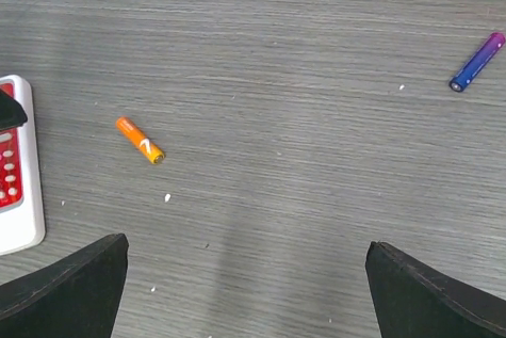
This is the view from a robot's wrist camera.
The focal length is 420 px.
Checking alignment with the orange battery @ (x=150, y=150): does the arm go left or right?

left

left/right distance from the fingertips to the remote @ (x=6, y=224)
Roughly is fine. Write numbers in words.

left seventeen centimetres

